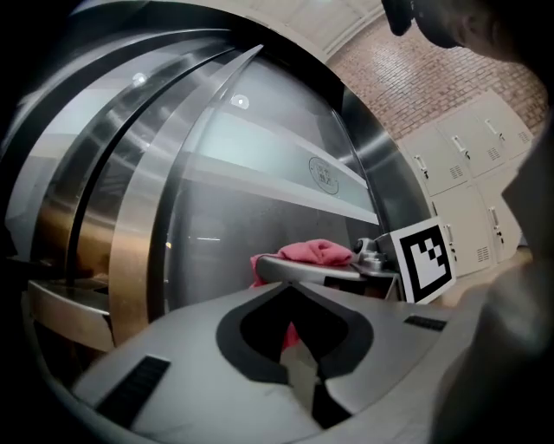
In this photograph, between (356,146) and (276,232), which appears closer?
(276,232)

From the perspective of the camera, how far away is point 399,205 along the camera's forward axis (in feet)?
1.603

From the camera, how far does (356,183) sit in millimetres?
493

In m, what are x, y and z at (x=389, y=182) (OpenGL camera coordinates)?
(0.538, 0.186, -0.530)

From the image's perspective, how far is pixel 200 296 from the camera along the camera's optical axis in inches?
5.38

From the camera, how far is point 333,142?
0.511m

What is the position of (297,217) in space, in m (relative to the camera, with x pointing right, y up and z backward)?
(0.030, 0.005, -0.256)

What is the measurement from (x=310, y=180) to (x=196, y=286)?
31.3 centimetres

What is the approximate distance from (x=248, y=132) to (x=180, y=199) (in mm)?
201

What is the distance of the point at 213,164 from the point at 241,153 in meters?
0.062

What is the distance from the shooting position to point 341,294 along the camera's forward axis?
79 millimetres

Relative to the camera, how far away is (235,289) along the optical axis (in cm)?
16.3

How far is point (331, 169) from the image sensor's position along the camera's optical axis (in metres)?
0.407

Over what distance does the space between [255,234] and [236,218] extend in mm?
38

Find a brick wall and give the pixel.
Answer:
(407, 78)

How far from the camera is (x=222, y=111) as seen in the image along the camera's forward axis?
222 mm

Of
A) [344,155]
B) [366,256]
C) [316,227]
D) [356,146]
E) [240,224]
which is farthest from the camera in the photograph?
[356,146]

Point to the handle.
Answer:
(130, 233)

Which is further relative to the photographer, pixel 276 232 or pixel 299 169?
pixel 299 169
